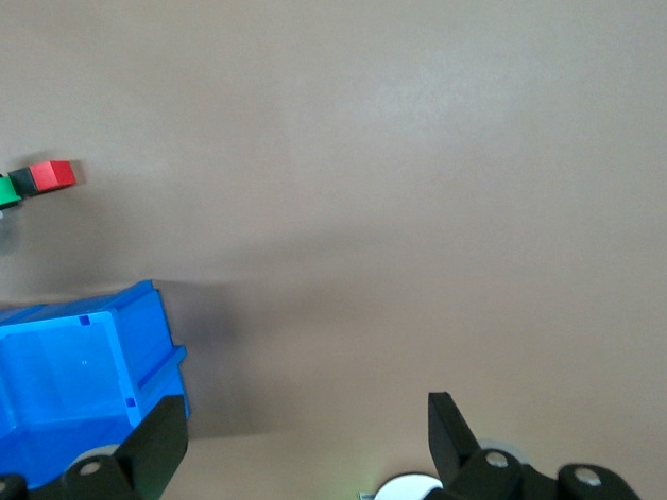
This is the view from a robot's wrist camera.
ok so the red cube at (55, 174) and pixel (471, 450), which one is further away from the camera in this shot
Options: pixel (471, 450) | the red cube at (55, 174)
the red cube at (55, 174)
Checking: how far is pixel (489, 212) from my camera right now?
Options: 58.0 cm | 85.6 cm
58.0 cm
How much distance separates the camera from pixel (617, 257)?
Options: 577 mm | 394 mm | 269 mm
577 mm
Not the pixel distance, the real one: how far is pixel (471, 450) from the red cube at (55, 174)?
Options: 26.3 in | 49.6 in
26.3 in
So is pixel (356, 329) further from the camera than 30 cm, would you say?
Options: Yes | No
Yes
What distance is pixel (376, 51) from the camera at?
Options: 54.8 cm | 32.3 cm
54.8 cm
